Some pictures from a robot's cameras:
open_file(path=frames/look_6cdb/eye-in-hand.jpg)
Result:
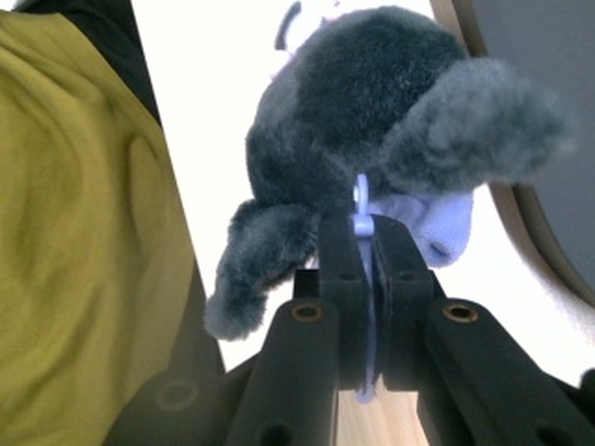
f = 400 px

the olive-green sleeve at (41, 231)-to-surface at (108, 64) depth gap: 4.4 cm
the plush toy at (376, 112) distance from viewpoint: 10.0 cm
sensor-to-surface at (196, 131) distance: 20.4 cm
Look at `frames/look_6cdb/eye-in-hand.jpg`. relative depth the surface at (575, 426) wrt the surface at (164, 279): -22.7 cm
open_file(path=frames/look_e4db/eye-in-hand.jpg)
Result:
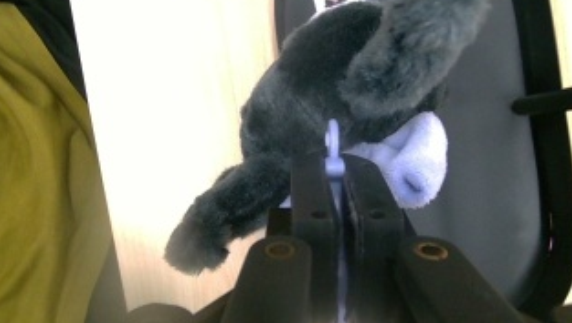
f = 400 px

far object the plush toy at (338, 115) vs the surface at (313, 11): the surface at (313, 11)
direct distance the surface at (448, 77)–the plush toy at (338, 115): 17.1 cm
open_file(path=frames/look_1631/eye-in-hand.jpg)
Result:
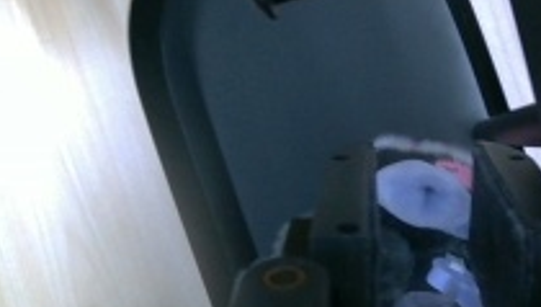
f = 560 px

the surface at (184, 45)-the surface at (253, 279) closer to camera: the surface at (253, 279)
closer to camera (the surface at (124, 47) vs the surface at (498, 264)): the surface at (498, 264)
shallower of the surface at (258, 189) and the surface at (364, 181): the surface at (364, 181)
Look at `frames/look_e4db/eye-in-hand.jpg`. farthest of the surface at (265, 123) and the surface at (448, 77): the surface at (448, 77)
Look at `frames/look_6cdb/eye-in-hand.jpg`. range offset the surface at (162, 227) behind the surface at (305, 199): 14.8 cm
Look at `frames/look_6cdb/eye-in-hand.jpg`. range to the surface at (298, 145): 11.7 cm
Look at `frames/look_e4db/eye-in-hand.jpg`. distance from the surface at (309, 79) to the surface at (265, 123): 2.2 cm
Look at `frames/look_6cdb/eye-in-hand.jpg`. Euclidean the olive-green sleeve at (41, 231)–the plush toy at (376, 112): 24.1 cm
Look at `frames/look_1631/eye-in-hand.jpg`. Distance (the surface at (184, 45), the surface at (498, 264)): 23.5 cm
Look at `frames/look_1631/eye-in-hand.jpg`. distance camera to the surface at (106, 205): 30.8 cm
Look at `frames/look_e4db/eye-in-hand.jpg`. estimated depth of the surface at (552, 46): 21.7 cm
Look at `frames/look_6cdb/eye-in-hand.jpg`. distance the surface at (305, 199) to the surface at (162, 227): 17.4 cm
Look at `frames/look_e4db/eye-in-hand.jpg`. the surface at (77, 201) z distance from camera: 35.1 cm
